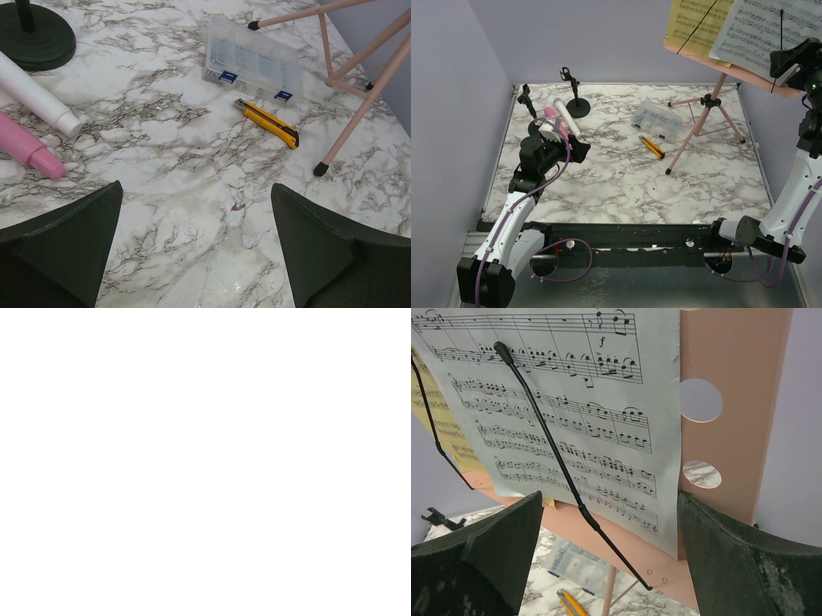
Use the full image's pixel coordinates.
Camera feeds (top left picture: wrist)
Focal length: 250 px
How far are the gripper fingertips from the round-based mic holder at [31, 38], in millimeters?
359

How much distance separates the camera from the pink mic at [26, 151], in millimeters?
279

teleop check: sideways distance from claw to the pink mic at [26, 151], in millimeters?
left: 197

